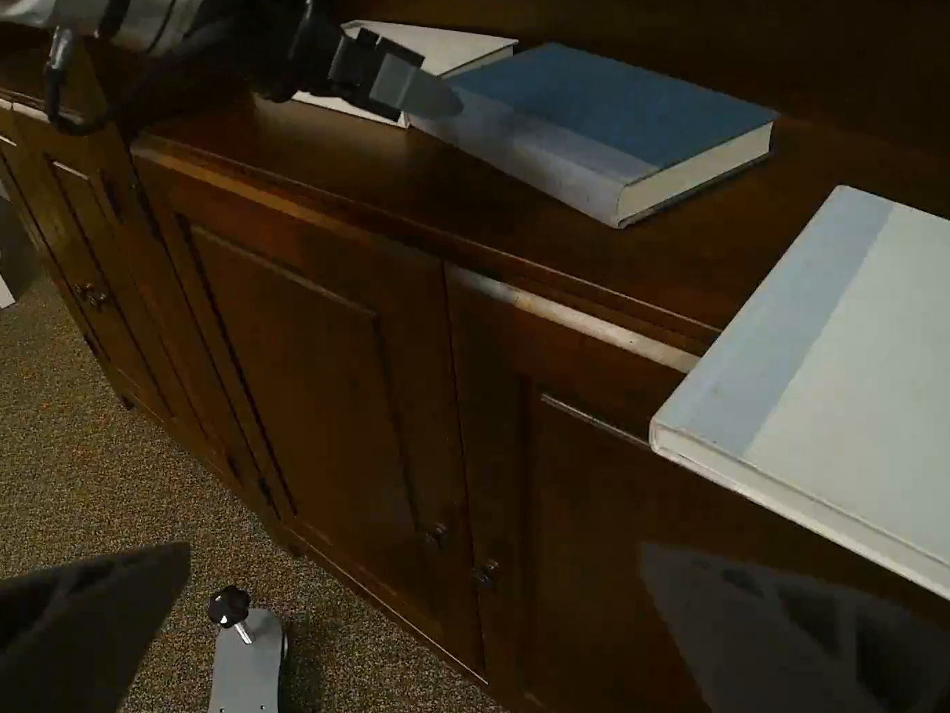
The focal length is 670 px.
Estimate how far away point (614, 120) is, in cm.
45.7
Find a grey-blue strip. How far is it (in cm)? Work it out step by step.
Pixel: (784, 318)
Endpoints: (754, 292), (820, 334)
Span in the image = √((820 - 754)² + (334 - 292)²) = 78 px
Physical span ≈ 3.6 cm
Depth = focal length × physical span / span in the image = 670 × 3.6 / 78 = 30.9 cm
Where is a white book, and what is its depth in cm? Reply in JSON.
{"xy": [453, 53], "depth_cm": 60.5}
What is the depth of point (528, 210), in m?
0.440
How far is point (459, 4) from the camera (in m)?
0.652
